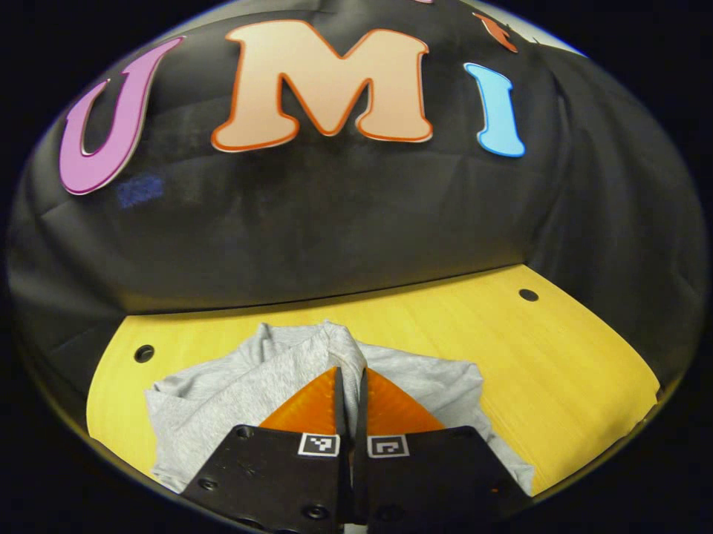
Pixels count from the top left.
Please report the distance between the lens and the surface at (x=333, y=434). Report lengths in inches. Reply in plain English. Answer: Maybe 2.8 inches.
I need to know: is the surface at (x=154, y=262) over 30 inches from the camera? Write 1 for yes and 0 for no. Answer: 0
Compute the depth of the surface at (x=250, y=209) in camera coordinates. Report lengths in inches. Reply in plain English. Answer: The camera is 12.9 inches from the surface at (x=250, y=209).
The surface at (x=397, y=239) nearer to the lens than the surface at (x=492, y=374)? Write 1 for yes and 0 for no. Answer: 0
